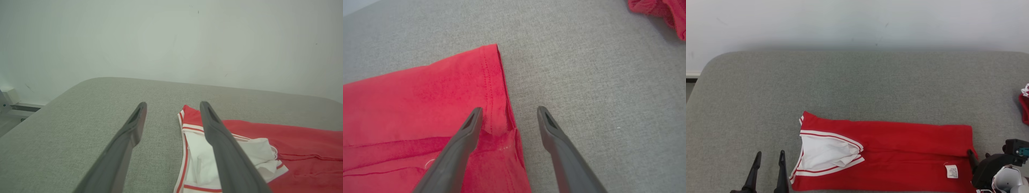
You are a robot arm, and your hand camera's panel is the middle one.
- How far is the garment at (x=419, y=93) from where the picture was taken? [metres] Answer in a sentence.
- The garment at (x=419, y=93) lies at roughly 0.141 metres from the camera.
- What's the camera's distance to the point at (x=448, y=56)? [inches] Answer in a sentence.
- Relative to the camera, the point at (x=448, y=56) sits at a depth of 6.4 inches.
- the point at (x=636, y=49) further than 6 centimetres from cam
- yes
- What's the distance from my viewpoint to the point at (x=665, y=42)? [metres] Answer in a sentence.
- Looking through the camera, the point at (x=665, y=42) is about 0.139 metres away.
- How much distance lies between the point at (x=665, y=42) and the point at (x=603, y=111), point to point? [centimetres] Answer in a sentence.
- The actual distance between the point at (x=665, y=42) and the point at (x=603, y=111) is close to 10.6 centimetres.
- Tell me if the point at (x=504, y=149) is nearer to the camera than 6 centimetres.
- no
